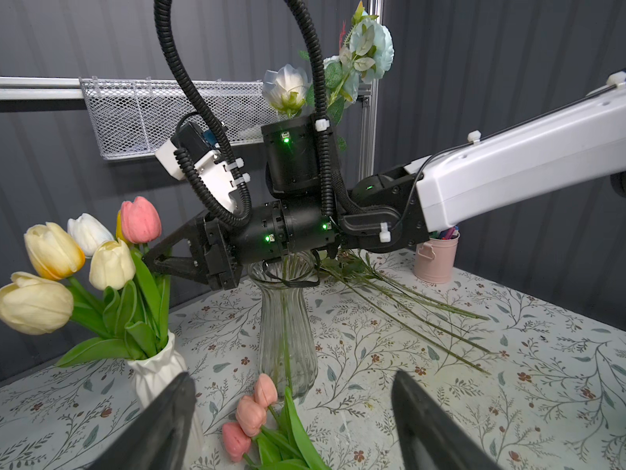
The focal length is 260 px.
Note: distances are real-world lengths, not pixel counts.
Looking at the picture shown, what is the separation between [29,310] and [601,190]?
2.910 ft

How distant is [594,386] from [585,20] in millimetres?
607

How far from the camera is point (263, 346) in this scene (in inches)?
15.80

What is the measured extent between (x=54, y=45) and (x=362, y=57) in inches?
19.02

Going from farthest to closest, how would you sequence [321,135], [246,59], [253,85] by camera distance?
[246,59]
[253,85]
[321,135]

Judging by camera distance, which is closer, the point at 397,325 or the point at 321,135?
the point at 321,135

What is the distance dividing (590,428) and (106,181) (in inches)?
33.95

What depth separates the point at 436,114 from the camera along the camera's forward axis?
0.77 m

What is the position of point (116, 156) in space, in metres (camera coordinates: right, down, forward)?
(-0.314, -0.117, 0.393)

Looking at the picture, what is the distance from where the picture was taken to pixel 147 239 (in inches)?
9.96

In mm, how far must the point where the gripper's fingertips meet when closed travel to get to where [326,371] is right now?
420

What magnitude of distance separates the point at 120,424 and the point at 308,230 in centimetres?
42.4

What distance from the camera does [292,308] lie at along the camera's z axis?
0.37 meters

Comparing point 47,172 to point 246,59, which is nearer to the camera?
point 47,172

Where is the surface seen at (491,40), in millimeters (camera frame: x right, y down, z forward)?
(404, -416, 639)

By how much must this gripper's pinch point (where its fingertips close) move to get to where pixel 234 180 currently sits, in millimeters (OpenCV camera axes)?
(-66, -98, 148)

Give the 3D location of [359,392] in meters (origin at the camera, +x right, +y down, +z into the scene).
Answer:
(0.074, 0.243, 0.441)

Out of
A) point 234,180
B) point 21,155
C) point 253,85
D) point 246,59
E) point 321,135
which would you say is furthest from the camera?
point 246,59

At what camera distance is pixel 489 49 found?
64.7cm

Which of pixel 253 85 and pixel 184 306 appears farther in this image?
pixel 184 306

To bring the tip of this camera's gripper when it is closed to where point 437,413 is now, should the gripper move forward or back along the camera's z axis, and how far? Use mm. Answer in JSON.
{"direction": "back", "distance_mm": 19}

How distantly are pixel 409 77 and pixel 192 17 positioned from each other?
1.952 ft

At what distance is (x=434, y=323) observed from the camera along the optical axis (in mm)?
583

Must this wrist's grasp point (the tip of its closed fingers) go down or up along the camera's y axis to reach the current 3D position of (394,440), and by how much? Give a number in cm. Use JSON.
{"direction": "down", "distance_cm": 21.9}

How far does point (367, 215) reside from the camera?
237 millimetres

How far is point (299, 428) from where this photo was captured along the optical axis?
335mm

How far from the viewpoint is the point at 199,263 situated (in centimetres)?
24.8
